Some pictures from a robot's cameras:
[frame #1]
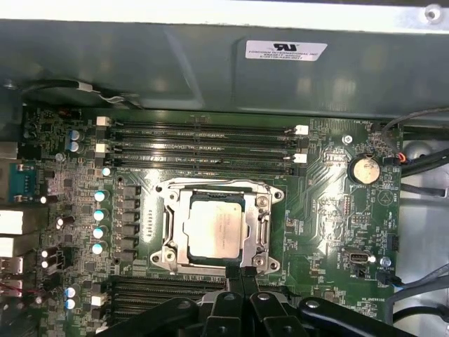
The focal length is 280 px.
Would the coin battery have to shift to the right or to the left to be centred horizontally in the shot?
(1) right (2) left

(2) left

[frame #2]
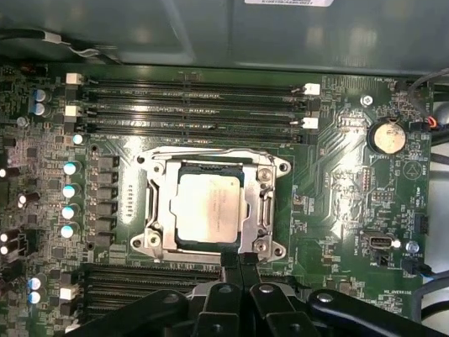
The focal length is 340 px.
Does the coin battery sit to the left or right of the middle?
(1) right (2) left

(1) right

